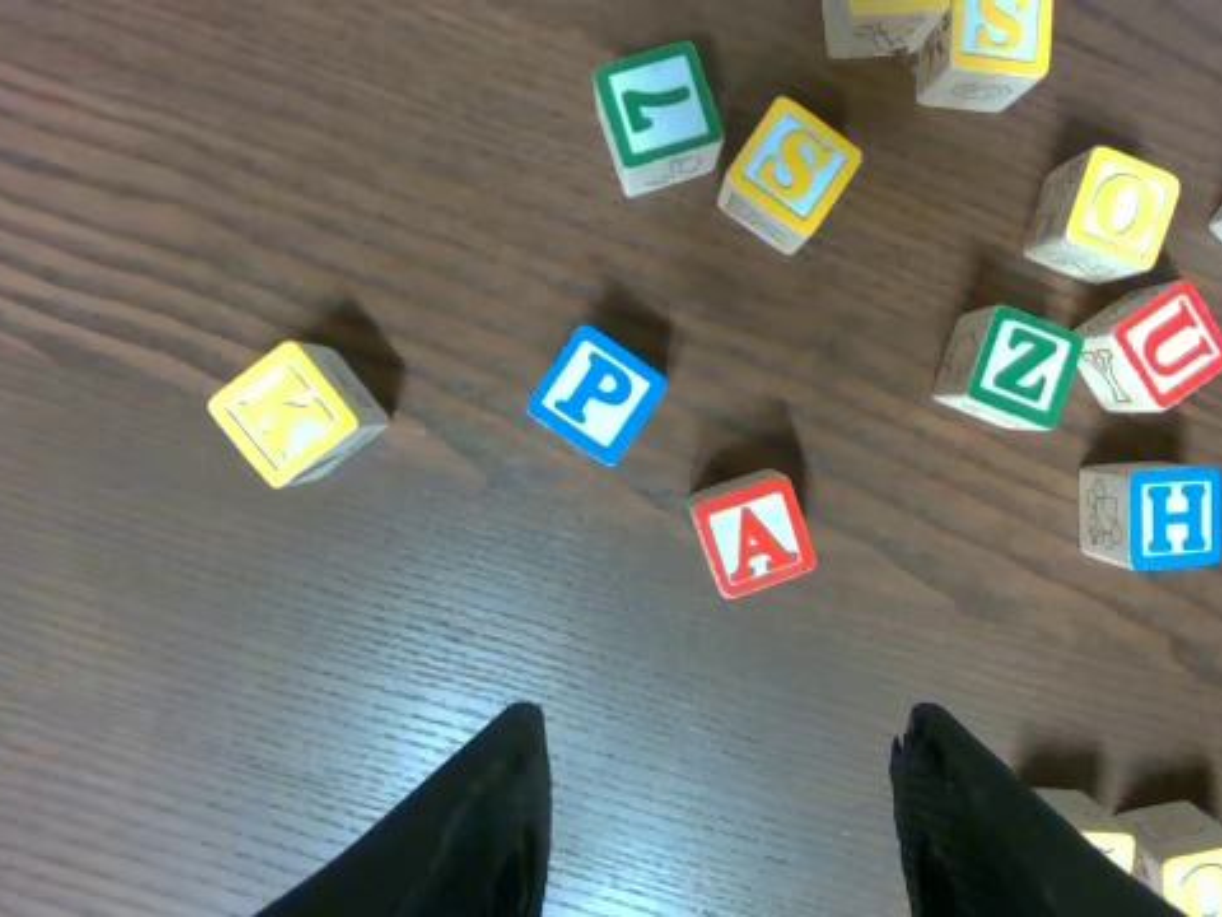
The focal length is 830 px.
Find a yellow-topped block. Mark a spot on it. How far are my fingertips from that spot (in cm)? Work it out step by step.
Where the fingertips would meet: pixel (707, 752), depth ~ 9.5 cm
Yellow-topped block: pixel (798, 164), depth ~ 23.6 cm
Forward = object depth - fingertip depth = 23.6 - 9.5 = 14.1 cm
Right of the fingertips ~ 2.4 cm
Down from the fingertips ~ -11.8 cm
Total distance = sqrt(forward**2 + right**2 + down**2) = sqrt(14.1**2 + 2.4**2 + (-11.8)**2) = 18.5 cm
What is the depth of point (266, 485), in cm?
25.6
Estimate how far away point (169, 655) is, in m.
0.26
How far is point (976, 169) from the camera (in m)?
0.27
